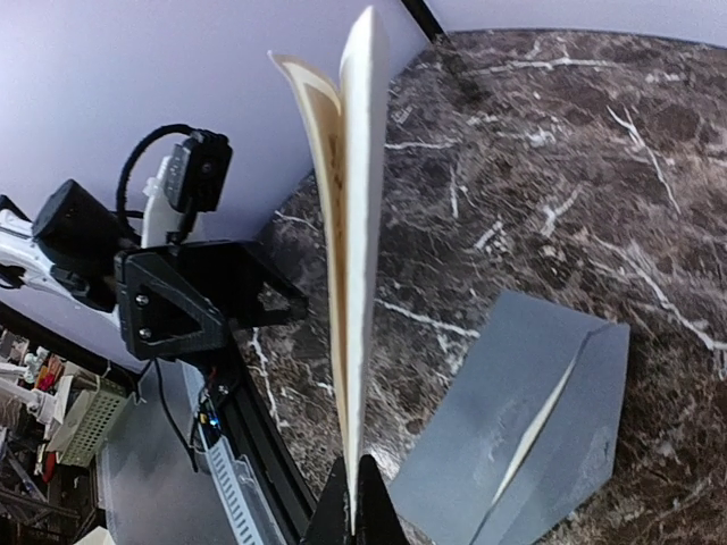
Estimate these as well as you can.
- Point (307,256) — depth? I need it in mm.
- 569 millimeters
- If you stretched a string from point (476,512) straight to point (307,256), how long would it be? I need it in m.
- 0.415 meters
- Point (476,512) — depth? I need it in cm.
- 24.8 centimeters
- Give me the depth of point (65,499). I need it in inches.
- 96.3 inches
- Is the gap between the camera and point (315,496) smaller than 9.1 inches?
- no
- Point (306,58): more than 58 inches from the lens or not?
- no
